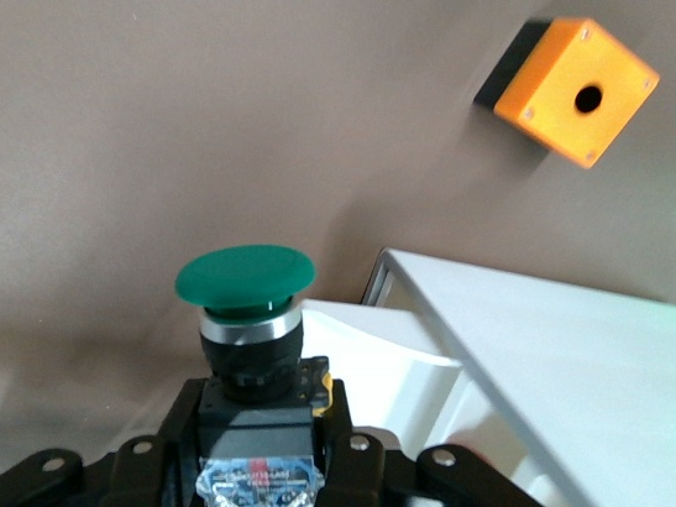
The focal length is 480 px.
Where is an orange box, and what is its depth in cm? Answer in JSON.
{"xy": [575, 90], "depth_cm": 32.0}
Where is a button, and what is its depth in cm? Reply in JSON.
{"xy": [245, 303], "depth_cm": 12.5}
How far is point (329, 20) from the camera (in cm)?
33.8
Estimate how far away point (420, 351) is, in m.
0.294
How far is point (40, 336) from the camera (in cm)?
41.3
